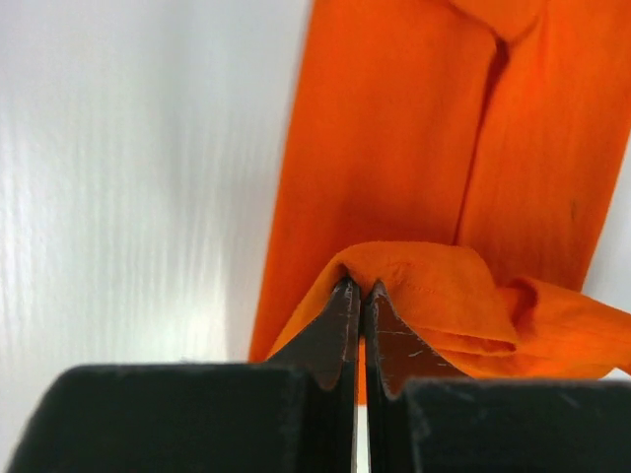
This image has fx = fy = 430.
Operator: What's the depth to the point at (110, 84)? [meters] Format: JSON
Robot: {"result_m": 0.190}
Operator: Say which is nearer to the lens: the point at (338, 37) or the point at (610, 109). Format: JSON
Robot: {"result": "point at (338, 37)"}
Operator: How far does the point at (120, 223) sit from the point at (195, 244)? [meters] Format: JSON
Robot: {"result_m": 0.034}
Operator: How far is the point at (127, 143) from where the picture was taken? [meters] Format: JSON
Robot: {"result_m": 0.197}
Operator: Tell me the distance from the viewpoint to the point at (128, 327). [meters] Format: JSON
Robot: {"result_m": 0.216}
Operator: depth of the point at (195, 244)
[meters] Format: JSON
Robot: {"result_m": 0.214}
